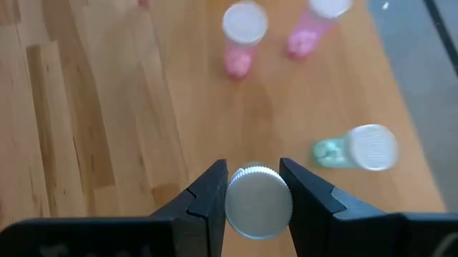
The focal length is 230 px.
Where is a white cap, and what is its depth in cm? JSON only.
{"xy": [258, 203], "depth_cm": 8.7}
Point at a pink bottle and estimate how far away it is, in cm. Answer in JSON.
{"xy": [323, 11], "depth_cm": 14.3}
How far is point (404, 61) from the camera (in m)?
1.355
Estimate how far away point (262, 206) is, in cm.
8.6
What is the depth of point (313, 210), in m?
0.070
